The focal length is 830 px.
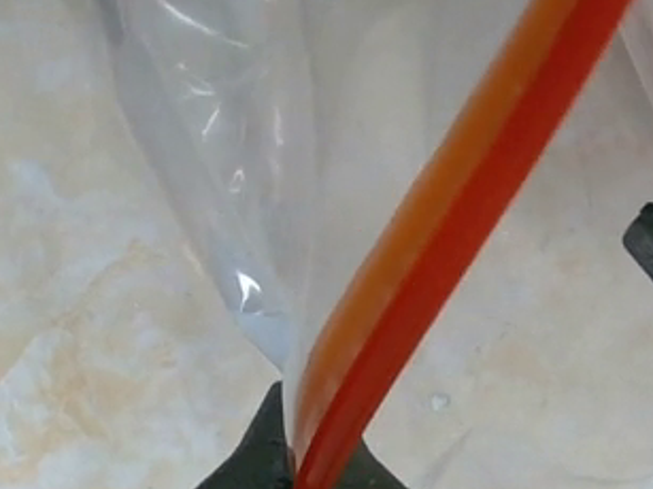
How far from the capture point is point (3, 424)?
356 mm

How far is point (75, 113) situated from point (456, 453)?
225 millimetres

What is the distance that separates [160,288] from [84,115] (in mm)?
81

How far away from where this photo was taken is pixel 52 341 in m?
0.358

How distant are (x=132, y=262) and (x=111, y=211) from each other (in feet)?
0.078

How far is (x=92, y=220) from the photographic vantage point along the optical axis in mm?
360

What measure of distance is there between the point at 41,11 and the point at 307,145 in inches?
5.00

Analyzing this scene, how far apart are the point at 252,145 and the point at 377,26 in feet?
0.247

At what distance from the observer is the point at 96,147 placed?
1.182 ft

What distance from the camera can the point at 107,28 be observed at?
1.182ft

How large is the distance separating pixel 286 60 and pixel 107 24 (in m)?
0.078

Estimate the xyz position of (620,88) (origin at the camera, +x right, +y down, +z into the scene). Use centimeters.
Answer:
(13.1, -6.9, 37.9)

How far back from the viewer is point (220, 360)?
0.364 metres

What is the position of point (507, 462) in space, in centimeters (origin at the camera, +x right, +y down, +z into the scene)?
(8.2, 9.9, 37.4)

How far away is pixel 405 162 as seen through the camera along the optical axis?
370 mm

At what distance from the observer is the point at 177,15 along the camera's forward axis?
0.362 m

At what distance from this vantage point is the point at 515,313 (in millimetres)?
375

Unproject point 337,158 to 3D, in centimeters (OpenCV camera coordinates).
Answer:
(0.4, -3.7, 36.8)
